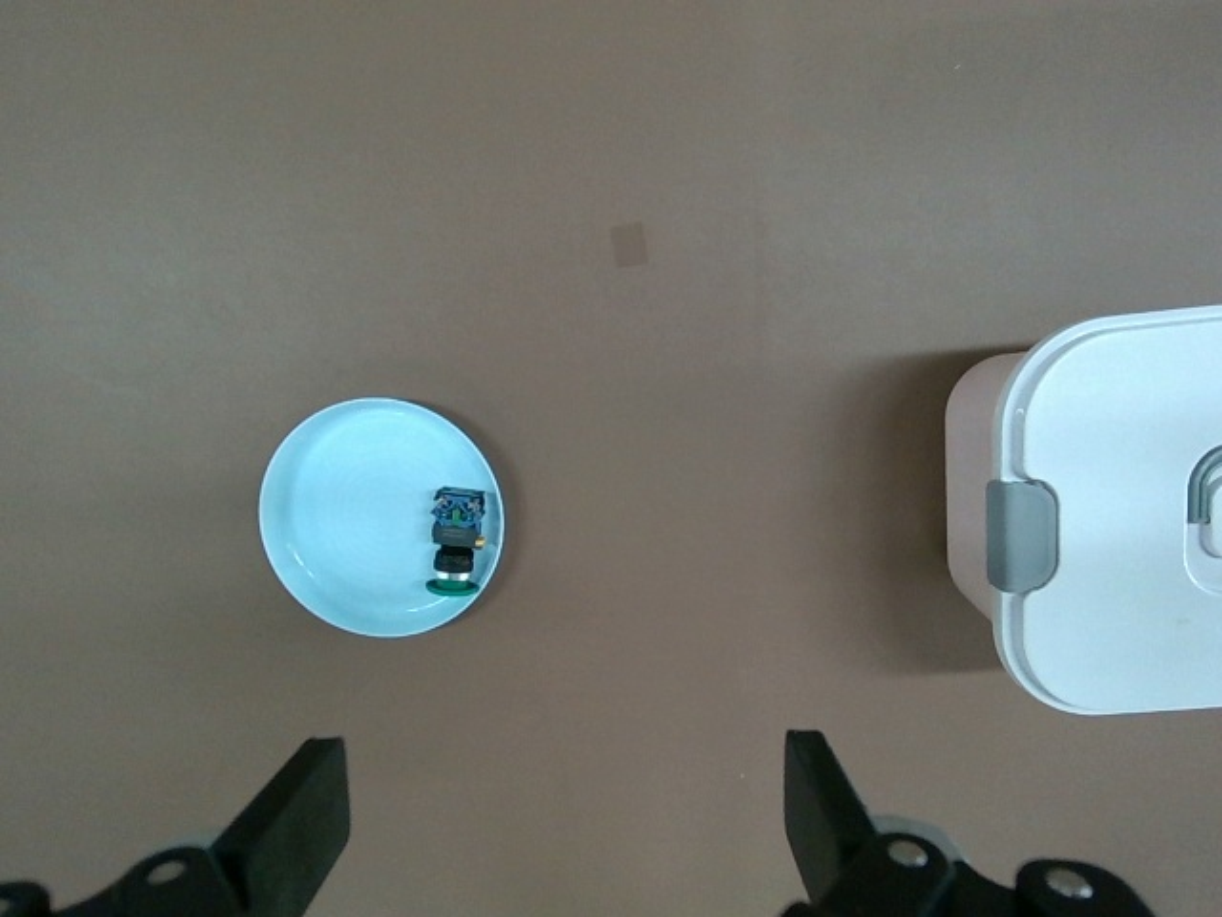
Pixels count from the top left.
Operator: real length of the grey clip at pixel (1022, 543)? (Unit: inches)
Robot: About 2.5 inches.
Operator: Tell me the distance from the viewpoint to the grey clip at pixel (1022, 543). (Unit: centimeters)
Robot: Close to 40.7 centimeters.
